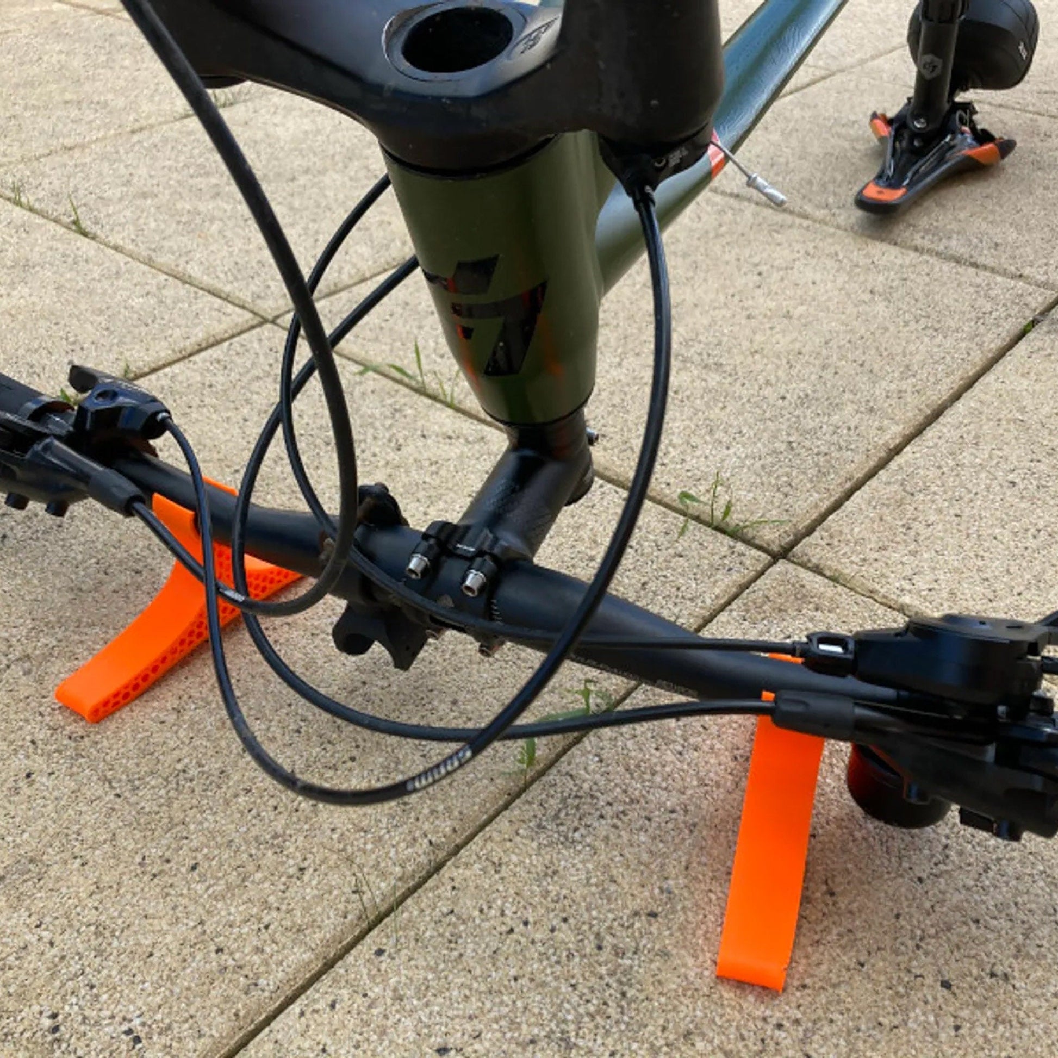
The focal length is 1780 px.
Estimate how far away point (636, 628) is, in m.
0.602
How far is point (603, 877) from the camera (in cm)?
62.3
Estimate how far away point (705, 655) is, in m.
0.604
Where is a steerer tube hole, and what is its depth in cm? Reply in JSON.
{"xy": [457, 39], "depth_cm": 54.9}
